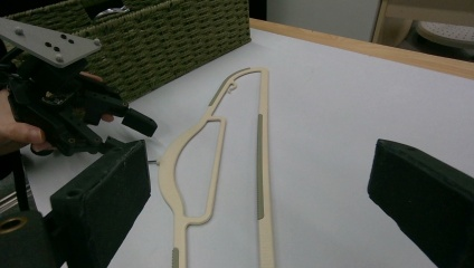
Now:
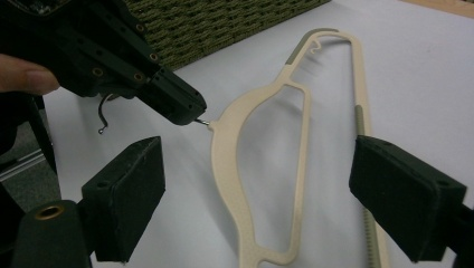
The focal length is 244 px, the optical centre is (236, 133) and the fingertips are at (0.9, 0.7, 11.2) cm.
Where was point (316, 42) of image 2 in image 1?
[233, 83]
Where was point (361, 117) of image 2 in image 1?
[261, 121]
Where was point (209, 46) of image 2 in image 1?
[155, 82]
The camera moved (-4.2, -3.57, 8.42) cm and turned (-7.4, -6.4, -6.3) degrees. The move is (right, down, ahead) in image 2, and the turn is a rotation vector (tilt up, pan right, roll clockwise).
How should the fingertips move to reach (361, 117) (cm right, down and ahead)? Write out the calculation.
Same point in image 1: (261, 121)
Lens distortion: small
Without the rotation = (261, 121) rotated by (7.4, 6.4, 6.3) degrees = (293, 93)
Parallax in x = 293 - 361 = -68 px
Pixels from centre = 293 - 236 = 57 px
Depth = (focal length * move right - pixels from centre * move ahead) / parallax = (244 * (-4.2) - 57 * 8.42) / (-68) = (-1024.8 - 479.94) / (-68) = -1504.74 / (-68) = 22.1 cm
Right of the camera = (x - centre x) * depth / focal length = (361 - 236) * 22.1 / 244 = 11.3 cm
Down from the camera = (y - centre y) * depth / focal length = (117 - 133) * 22.1 / 244 = -1.4 cm
Offset = (right, down, depth) - fingertips = (11.3, -1.4, 22.1) - (0.9, 0.7, 11.2) = (10.4, -2.1, 10.9) cm
Is that point where the fingertips would close? no
